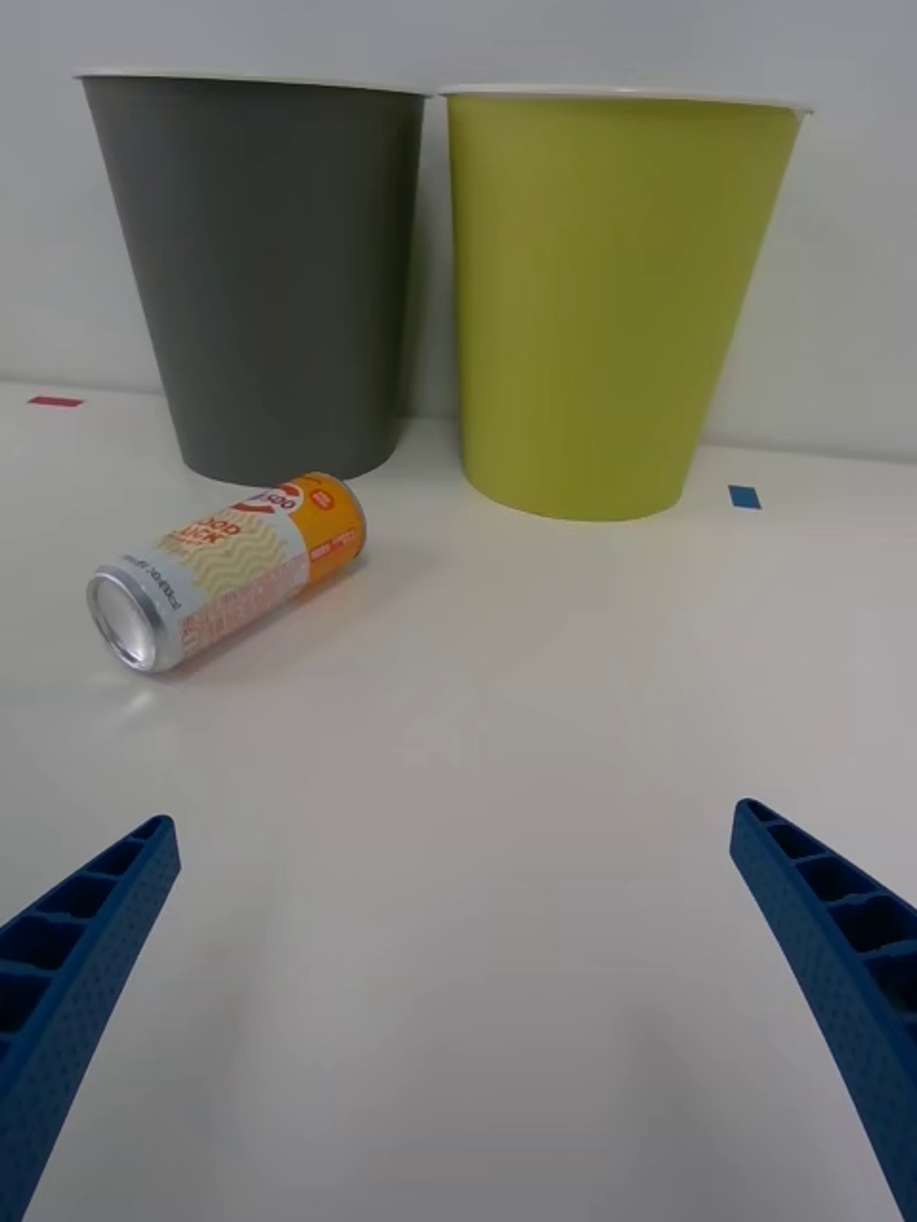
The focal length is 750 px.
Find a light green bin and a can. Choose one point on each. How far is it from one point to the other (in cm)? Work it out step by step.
Light green bin: at (602, 296), depth ≈ 40.6 cm
Can: at (228, 568), depth ≈ 33.1 cm
Offset across the image ≈ 23.6 cm
Depth offset = 40.6 - 33.1 = 7.5 cm
Distance = sqrt(offset across the image^2 + depth offset^2) = sqrt(23.6^2 + 7.5^2) = 24.8 cm
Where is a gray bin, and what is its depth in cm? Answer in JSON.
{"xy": [260, 277], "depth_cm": 43.2}
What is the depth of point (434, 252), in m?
0.56
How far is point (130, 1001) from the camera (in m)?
0.21
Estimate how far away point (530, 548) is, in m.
0.45
